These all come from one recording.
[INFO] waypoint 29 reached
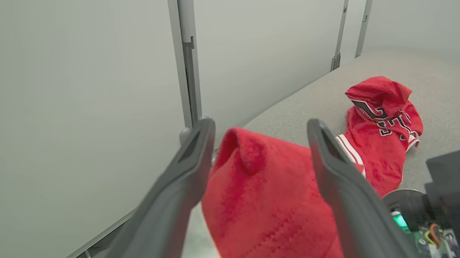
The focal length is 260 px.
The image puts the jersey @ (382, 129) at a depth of 46.6cm.
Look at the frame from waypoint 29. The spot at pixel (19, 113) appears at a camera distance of 49.5cm.
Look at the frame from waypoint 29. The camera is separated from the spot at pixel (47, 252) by 63.2cm.
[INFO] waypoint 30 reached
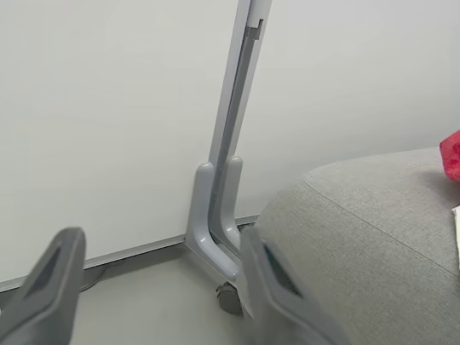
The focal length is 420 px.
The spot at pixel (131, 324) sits 71.3cm from the camera.
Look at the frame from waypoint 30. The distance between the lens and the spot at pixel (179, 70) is 68.4cm.
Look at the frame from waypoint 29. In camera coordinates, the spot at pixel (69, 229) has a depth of 65.6cm.
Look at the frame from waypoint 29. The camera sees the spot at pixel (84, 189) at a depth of 64.4cm.
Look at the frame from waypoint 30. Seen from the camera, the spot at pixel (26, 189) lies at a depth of 59.3cm.
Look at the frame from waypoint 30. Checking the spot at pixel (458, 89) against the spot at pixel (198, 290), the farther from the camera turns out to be the spot at pixel (458, 89).
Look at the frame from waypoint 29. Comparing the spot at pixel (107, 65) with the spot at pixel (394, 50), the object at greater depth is the spot at pixel (394, 50).
